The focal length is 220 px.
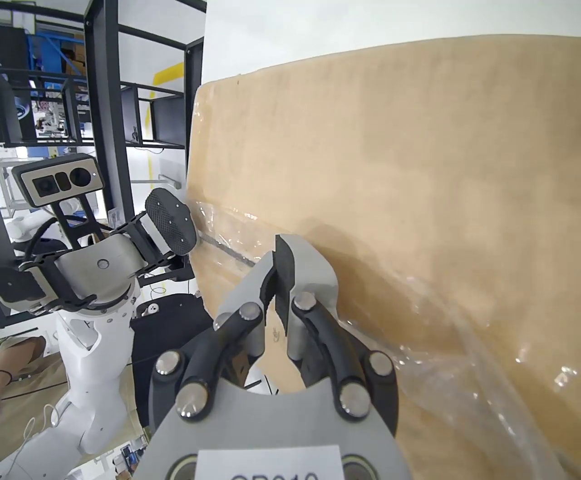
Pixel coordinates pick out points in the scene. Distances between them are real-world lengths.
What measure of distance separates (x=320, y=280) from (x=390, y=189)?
54 mm

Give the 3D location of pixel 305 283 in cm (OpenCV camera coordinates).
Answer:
(0.9, 1.7, 9.2)

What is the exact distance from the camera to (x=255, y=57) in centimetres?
35.2

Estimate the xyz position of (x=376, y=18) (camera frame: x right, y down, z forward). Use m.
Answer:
(0.101, -0.242, 0.218)

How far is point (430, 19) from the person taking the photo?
0.186 meters

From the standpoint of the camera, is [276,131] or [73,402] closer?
[276,131]

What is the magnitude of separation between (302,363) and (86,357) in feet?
1.280

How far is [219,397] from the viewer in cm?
6.2

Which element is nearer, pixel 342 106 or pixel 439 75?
pixel 439 75

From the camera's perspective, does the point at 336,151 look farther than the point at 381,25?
No

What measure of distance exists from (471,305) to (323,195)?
0.084 m

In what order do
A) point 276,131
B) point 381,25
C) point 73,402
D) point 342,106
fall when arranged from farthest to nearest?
point 73,402 → point 381,25 → point 276,131 → point 342,106

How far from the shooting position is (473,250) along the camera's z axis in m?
0.084

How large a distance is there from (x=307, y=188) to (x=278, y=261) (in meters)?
0.050

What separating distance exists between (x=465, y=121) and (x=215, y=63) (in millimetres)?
501

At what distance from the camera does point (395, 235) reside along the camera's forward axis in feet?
0.340

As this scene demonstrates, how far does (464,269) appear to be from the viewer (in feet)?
0.287

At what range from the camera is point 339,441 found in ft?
0.185

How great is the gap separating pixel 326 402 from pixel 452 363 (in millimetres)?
70

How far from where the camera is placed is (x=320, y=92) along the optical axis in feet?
0.376

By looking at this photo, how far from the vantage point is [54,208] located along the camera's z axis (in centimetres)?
20.8

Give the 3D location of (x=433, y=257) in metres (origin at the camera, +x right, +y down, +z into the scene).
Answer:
(0.065, 0.006, 0.095)

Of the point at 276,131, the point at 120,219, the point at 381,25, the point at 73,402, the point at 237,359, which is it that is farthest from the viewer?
the point at 120,219
